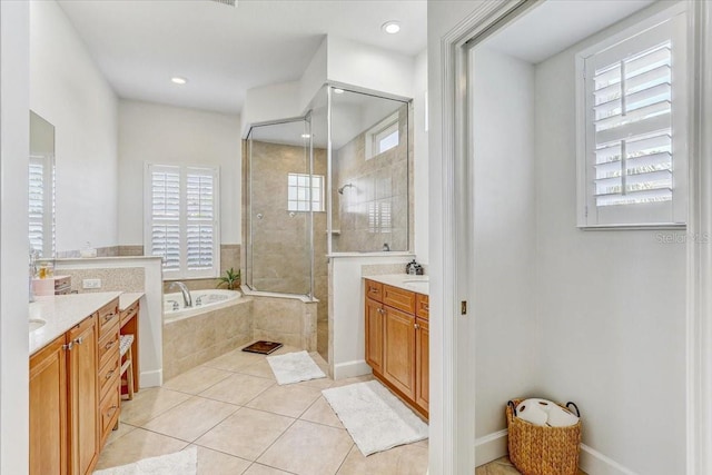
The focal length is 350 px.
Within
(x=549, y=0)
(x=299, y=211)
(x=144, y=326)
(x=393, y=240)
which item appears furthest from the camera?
(x=299, y=211)

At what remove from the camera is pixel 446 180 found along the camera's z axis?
1531mm

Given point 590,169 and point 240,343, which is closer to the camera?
point 590,169

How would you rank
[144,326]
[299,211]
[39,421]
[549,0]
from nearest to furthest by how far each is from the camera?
[39,421], [549,0], [144,326], [299,211]

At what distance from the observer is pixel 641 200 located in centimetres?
157

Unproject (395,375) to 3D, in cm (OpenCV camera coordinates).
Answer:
(29, 101, 255)

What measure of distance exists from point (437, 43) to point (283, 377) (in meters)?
2.67

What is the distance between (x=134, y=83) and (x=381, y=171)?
2995 mm

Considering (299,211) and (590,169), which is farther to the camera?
(299,211)

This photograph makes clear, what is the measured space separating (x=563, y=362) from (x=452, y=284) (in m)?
1.00

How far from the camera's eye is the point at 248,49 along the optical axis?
10.7 ft

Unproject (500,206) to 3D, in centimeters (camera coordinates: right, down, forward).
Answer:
(81, -18, 196)

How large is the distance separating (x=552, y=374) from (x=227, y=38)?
356 cm

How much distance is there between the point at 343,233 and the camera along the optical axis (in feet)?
11.6

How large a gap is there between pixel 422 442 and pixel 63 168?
3247 millimetres

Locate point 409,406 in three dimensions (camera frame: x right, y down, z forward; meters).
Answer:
(0.38, 1.20, 2.47)

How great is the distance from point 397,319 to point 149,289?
2.00m

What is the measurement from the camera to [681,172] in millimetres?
1437

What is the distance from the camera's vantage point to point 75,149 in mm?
2906

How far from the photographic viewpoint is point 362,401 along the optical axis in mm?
2553

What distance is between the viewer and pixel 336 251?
344 centimetres

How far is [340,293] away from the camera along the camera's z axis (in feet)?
9.86

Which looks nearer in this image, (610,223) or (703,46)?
(703,46)
